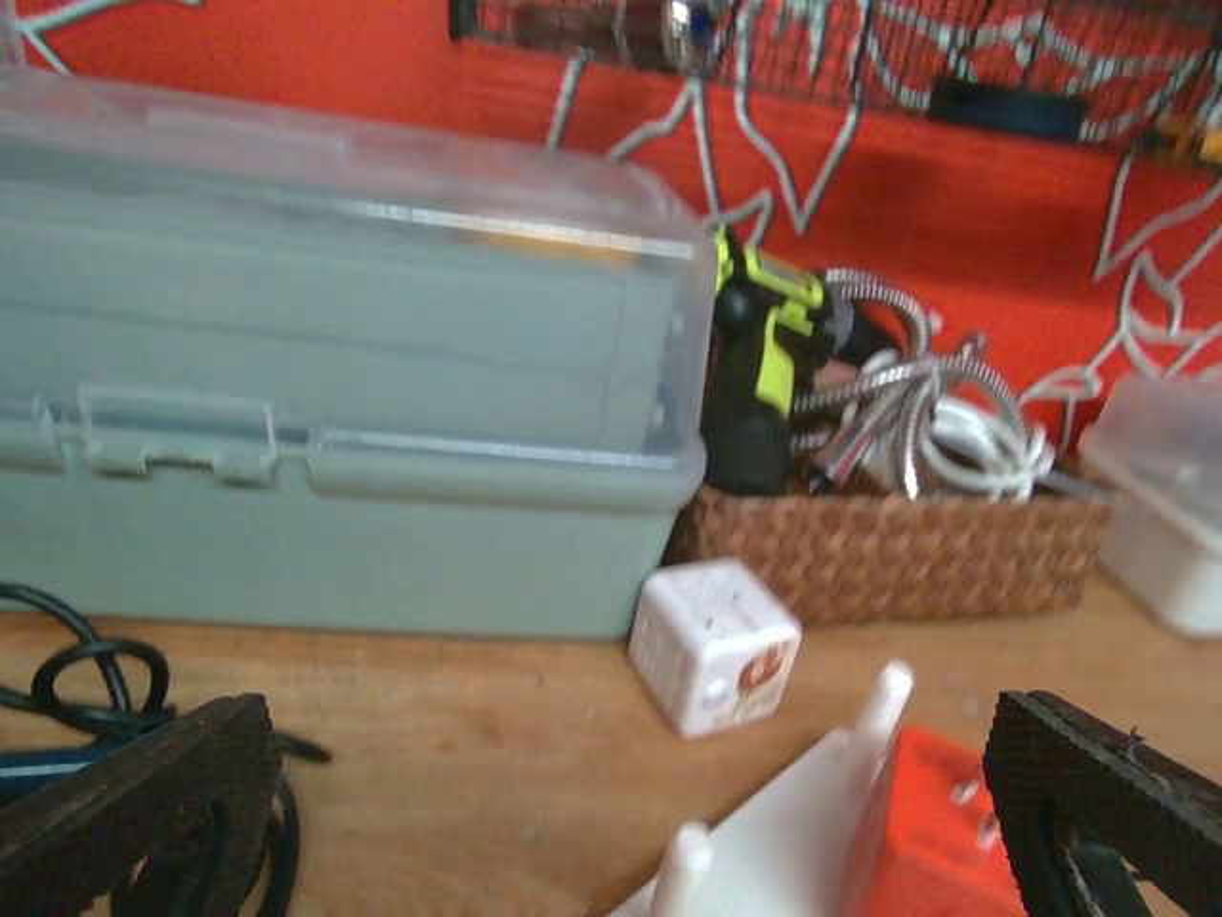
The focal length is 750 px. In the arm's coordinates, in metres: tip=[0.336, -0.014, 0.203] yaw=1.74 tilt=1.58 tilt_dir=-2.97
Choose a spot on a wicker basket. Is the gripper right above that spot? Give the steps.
Wicker basket: pixel (854, 558)
Going straight down, the gripper lands: below the image
Error right in the image ≈ 0.137 m
Error up in the image ≈ 0.269 m
Image right, in the arm's axes = (cos(yaw), sin(yaw)) = (cos(1.74), sin(1.74)) = (-0.168, 0.986)
Image up, in the arm's axes = (-sin(yaw), cos(yaw)) = (-0.986, -0.168)
Move = error right × image right + error up × image up = 0.137 × (-0.168, 0.986) + 0.269 × (-0.986, -0.168) = (-0.288, 0.090) m
New position = tip + move = (0.336, -0.014) + (-0.288, 0.090) = (0.048, 0.076) m
Length of the move = √((-0.288)² + 0.090²) = 0.302 m
Lined up (within 0.02 m)? 0.302 ≥ 0.02, so no
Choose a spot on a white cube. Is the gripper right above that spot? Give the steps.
White cube: pixel (715, 640)
Going straight down, the gripper lands: below the image
Error right in the image ≈ 0.053 m
Error up in the image ≈ 0.185 m
Image right, in the arm's axes = (cos(yaw), sin(yaw)) = (cos(1.74), sin(1.74)) = (-0.168, 0.986)
Image up, in the arm's axes = (-sin(yaw), cos(yaw)) = (-0.986, -0.168)
Move = error right × image right + error up × image up = 0.053 × (-0.168, 0.986) + 0.185 × (-0.986, -0.168) = (-0.191, 0.021) m
New position = tip + move = (0.336, -0.014) + (-0.191, 0.021) = (0.145, 0.007) m
Length of the move = √((-0.191)² + 0.021²) = 0.192 m
Lined up (within 0.02 m)? 0.192 ≥ 0.02, so no
